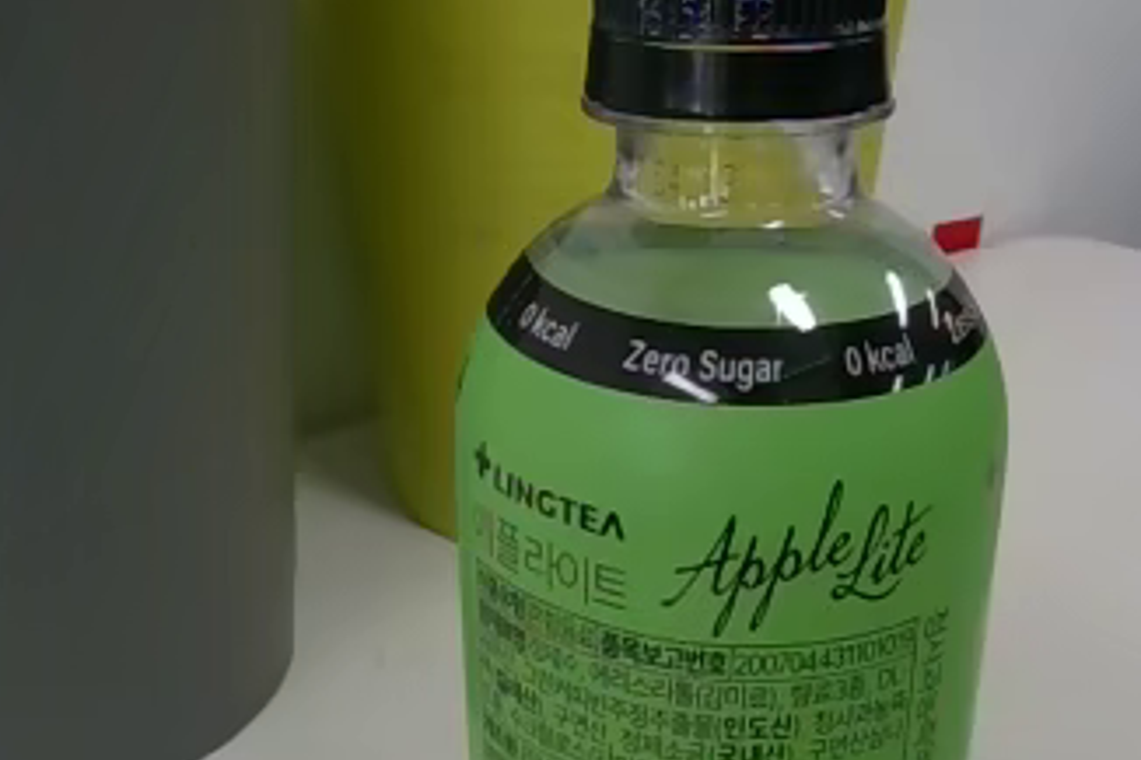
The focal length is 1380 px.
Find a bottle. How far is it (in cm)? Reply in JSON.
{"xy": [729, 492], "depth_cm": 13.2}
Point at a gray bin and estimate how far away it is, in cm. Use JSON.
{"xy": [19, 110], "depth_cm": 25.6}
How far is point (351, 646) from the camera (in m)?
0.398
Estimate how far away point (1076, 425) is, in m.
0.545
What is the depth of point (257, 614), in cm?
35.6
